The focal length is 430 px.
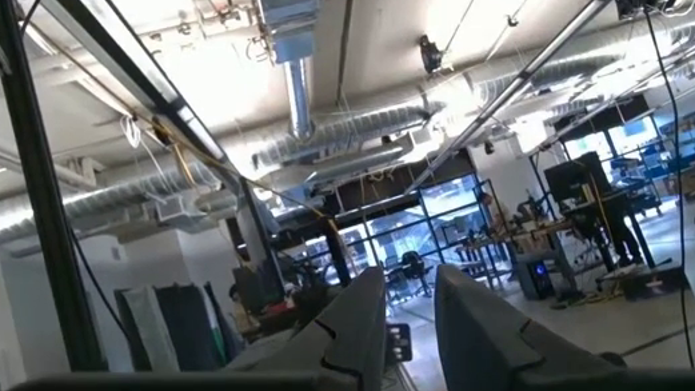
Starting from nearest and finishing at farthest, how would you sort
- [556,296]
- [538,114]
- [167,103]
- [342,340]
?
1. [342,340]
2. [167,103]
3. [556,296]
4. [538,114]

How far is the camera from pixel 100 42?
70.21 inches

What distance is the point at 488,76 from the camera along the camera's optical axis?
4446 millimetres

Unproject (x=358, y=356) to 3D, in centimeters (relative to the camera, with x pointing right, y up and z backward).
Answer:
(0.2, -2.4, -6.3)

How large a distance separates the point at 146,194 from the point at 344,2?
8.776 ft

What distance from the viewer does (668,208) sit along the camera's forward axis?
180.10 inches

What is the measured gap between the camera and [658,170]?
4707 mm

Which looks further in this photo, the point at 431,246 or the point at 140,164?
the point at 431,246

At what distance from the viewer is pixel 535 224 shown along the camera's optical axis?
4986 millimetres

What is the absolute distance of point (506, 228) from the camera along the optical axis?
5.11 metres

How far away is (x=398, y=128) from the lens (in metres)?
4.74

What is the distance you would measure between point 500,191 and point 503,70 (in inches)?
59.94

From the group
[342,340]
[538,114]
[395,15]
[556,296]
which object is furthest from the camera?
[538,114]

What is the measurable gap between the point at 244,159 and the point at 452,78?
2285mm

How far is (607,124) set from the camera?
5.09 meters

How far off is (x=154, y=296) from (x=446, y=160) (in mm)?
3673

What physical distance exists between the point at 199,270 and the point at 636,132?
5.43 meters

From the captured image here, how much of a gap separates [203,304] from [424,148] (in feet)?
10.54

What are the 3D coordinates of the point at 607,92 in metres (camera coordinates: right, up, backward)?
(3.129, 1.234, -5.037)

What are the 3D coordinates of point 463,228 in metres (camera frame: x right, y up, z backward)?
(1.434, -0.413, -5.246)

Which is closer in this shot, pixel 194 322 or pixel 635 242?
pixel 635 242

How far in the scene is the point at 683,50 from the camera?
14.569 feet

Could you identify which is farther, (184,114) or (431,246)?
(431,246)
